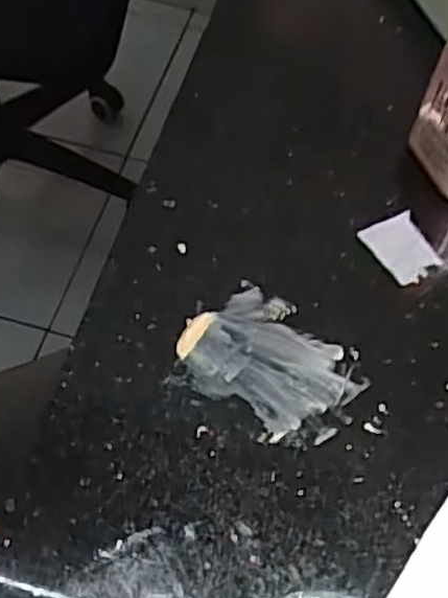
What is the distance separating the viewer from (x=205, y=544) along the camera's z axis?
20.9 cm

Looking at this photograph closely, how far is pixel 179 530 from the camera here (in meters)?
0.211

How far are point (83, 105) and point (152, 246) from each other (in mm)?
1277

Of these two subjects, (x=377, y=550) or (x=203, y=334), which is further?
(x=203, y=334)

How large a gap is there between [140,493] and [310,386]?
0.229 ft

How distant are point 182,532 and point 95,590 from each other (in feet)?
0.102

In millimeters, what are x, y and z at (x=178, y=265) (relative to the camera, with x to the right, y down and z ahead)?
(-17, -12, 273)

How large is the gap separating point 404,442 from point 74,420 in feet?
0.361

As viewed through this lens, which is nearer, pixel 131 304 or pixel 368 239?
pixel 131 304

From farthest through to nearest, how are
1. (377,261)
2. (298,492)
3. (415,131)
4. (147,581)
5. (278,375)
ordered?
(415,131), (377,261), (278,375), (298,492), (147,581)

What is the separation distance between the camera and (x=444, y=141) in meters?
0.291

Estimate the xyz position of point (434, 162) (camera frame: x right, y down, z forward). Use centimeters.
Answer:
(8.3, -5.2, 30.0)

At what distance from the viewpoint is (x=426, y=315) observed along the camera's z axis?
0.877 ft

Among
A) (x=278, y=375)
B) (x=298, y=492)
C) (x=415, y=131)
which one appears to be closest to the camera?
(x=298, y=492)

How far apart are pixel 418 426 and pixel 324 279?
0.065 m

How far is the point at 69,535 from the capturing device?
207mm

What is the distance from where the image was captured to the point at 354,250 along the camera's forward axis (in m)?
0.284

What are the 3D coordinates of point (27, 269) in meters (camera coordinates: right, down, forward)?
(-0.318, -0.045, 1.170)

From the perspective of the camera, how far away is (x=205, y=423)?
233 mm

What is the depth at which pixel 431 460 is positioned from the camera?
9.10 inches

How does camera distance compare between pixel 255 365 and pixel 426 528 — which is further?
pixel 255 365

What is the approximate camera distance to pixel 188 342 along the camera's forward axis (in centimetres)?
25.0

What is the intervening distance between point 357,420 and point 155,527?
3.05 inches
